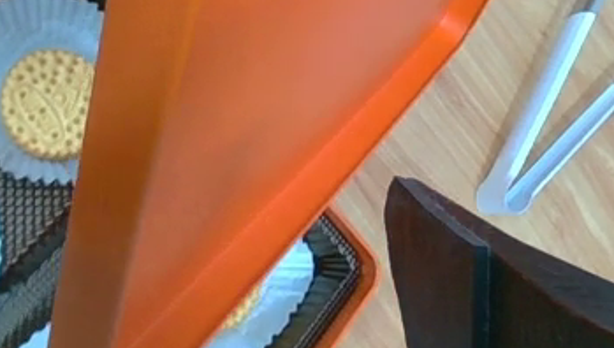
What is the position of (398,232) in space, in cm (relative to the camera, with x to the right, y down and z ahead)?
(1.6, 1.1, 14.6)

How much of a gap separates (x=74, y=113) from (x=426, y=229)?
226 mm

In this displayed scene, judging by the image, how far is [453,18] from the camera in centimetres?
40.0

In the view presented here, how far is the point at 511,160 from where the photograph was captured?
18.01 inches

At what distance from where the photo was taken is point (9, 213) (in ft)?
0.988

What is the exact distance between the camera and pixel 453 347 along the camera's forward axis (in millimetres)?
118

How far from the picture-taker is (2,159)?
29.6 cm

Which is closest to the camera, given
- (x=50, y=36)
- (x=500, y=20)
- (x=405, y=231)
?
(x=405, y=231)

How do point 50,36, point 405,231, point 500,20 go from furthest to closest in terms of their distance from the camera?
1. point 500,20
2. point 50,36
3. point 405,231

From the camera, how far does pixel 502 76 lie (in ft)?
1.572

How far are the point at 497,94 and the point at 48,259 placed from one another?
29.5 cm

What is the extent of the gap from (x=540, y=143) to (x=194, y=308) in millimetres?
329

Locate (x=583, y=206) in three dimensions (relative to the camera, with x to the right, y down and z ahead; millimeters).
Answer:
(170, 19, 506)

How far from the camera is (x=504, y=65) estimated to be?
481 mm

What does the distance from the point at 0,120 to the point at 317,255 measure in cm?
15.8

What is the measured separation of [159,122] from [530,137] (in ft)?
1.248

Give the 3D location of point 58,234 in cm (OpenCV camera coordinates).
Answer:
(-10.5, 2.6, 31.4)

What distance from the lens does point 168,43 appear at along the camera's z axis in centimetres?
10.3

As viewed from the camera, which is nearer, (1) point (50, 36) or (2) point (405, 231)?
(2) point (405, 231)

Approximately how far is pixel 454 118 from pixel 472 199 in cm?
4.8

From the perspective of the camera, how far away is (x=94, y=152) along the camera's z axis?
0.117m

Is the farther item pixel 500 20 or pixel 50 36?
pixel 500 20
